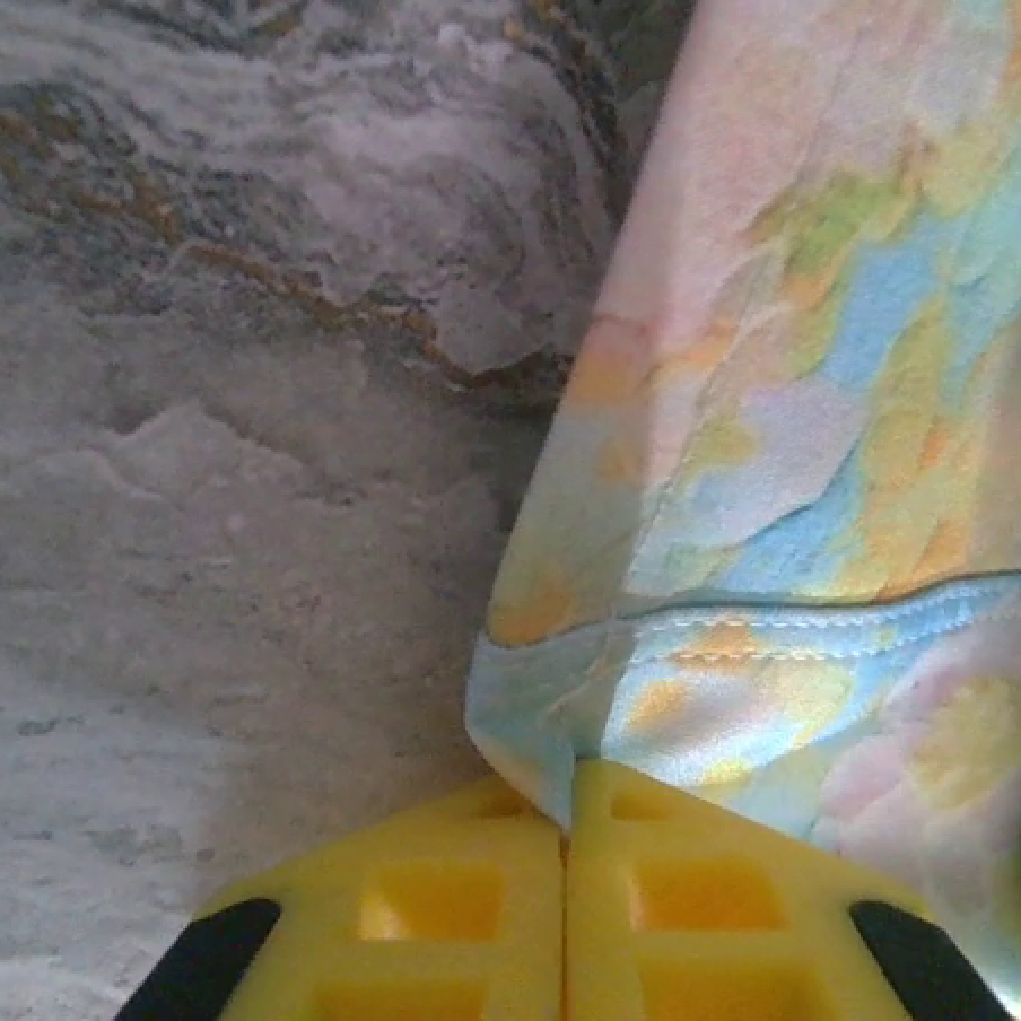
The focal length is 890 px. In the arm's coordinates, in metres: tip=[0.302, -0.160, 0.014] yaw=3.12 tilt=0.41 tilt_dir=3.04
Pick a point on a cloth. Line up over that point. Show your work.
Cloth: pixel (929, 274)
Spot straight below the gripper: (563, 813)
Error right in the picture ≈ 0.033 m
Error up in the picture ≈ 0.055 m
Picture right, in the arm's axes = (cos(yaw), sin(yaw)) = (cos(3.12), sin(3.12)) = (-1.000, 0.022)
Picture up, in the arm's axes = (-sin(yaw), cos(yaw)) = (-0.022, -1.000)
Move = error right × picture right + error up × picture up = 0.033 × (-1.000, 0.022) + 0.055 × (-0.022, -1.000) = (-0.034, -0.054) m
New position = tip + move = (0.302, -0.160) + (-0.034, -0.054) = (0.268, -0.214) m
Distance to move = √((-0.034)² + (-0.054)²) = 0.064 m
Lined up before moving (within 0.02 m)? 0.064 ≥ 0.02, so no
